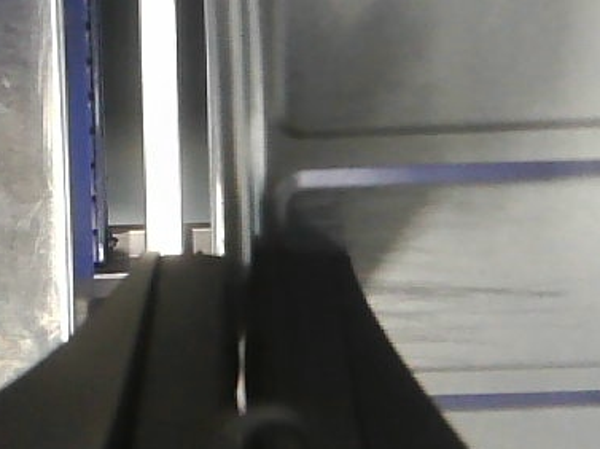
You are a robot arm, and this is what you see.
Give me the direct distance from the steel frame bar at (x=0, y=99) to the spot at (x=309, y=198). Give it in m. 0.148 meters
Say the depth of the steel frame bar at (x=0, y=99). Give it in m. 0.234 meters
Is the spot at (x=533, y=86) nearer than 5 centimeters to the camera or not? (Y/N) N
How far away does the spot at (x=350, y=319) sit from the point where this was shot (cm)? 9.6 centimeters
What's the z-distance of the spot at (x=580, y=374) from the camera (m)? 0.148 meters
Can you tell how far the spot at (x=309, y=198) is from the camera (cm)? 12.4 centimeters
